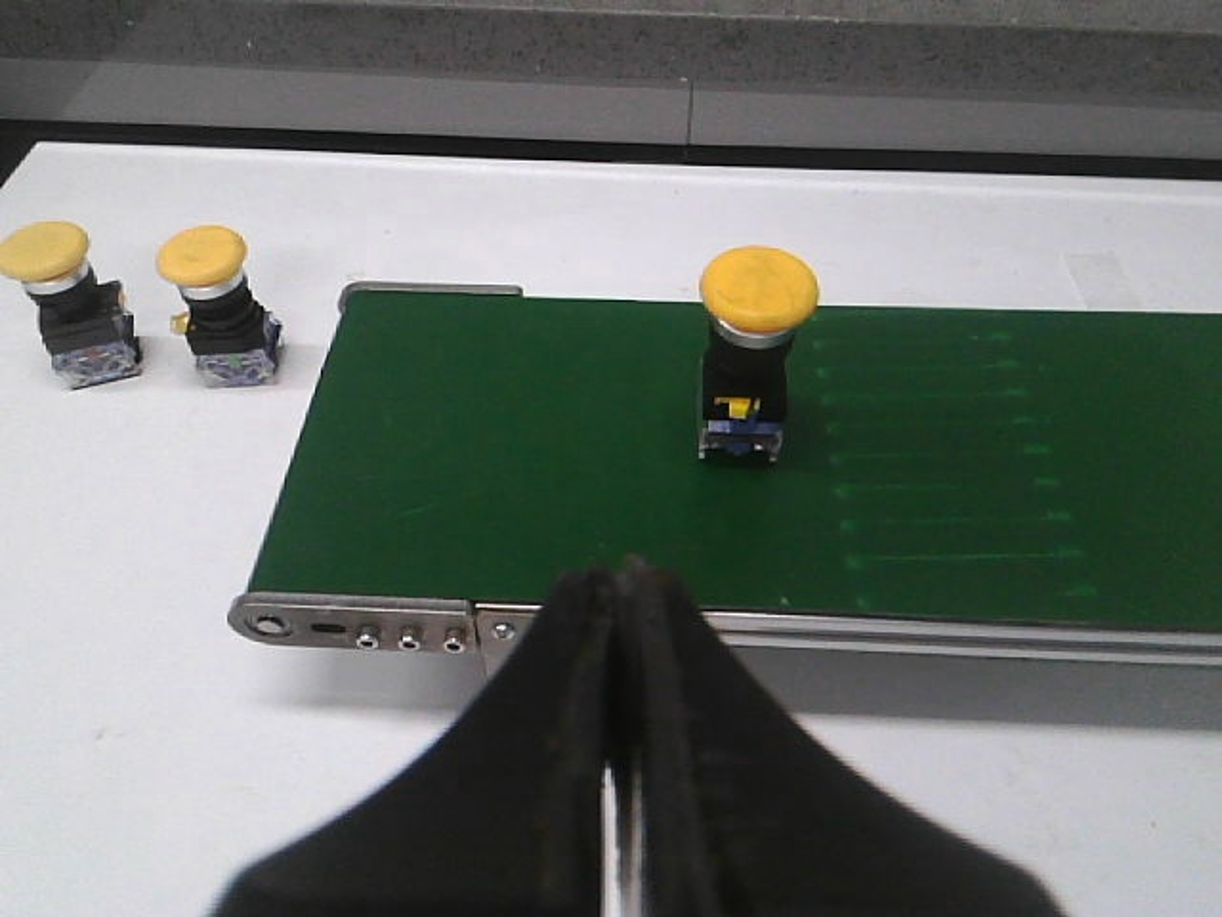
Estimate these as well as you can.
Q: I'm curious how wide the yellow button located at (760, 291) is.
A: ~3.8 cm.
